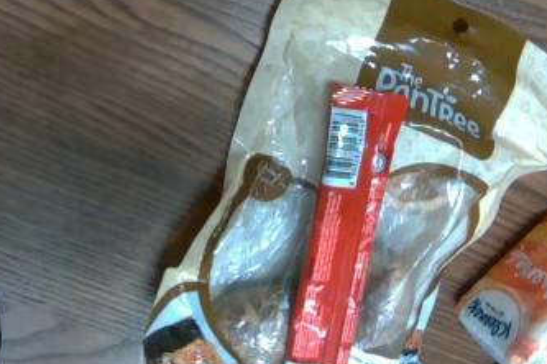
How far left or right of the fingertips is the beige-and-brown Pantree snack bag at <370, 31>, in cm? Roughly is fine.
4 right

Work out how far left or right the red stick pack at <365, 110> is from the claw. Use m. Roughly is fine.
0.04 right

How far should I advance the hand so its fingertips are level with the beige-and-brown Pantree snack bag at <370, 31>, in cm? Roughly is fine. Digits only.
15

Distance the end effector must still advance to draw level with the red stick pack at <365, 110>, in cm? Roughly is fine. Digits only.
13

